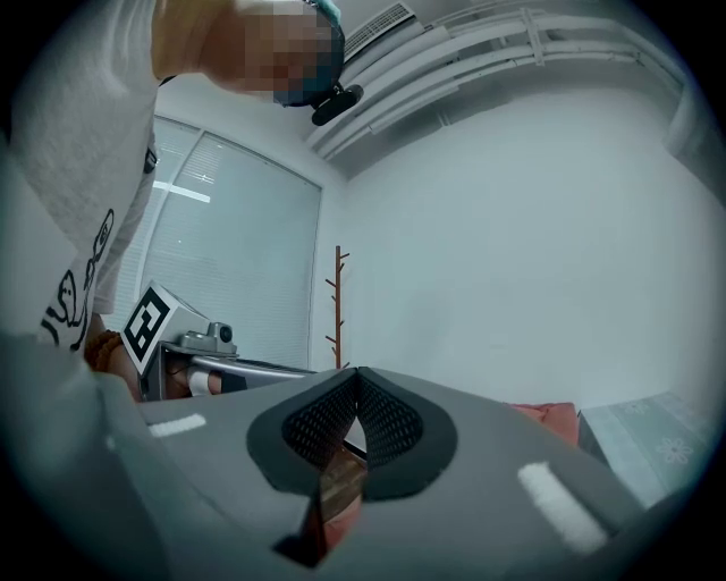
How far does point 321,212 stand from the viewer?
1.386m

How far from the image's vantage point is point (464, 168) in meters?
0.876

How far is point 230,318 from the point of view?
0.867m

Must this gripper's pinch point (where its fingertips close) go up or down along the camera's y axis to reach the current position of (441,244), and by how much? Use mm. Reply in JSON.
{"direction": "up", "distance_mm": 307}

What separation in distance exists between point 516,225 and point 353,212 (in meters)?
1.248

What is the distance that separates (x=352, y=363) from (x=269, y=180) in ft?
5.042

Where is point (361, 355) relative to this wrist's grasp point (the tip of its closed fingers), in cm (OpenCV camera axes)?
(0.9, 46.8, 114.7)

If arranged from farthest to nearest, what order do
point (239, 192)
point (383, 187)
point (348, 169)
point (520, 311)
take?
1. point (348, 169)
2. point (383, 187)
3. point (239, 192)
4. point (520, 311)

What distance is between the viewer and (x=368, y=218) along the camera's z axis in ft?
4.494

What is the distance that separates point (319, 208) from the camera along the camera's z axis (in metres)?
1.375

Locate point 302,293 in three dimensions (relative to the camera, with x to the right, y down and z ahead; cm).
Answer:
(-43.1, 4.6, 122.7)

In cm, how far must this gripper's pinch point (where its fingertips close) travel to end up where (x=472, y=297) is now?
92.3

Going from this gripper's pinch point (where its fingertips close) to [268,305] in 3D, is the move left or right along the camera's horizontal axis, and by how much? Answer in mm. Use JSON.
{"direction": "left", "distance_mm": 597}

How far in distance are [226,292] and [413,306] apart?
1129 mm

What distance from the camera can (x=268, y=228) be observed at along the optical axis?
106.3 cm

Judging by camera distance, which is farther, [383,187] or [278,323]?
[383,187]

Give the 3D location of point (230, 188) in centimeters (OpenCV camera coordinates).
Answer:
(-84.4, -63.8, 87.0)

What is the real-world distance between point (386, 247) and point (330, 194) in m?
0.778

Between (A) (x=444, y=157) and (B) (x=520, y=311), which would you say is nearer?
(B) (x=520, y=311)

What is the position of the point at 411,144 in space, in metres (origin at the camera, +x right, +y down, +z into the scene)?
(0.417, -1.183, 1.160)

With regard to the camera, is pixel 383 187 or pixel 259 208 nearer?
pixel 259 208

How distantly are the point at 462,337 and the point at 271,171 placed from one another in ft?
5.514

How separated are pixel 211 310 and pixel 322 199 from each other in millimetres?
1203

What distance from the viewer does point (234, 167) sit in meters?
0.870

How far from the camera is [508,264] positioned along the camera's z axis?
0.706 metres

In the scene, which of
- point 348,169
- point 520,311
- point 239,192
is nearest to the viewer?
point 520,311

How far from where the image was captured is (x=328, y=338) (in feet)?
4.021
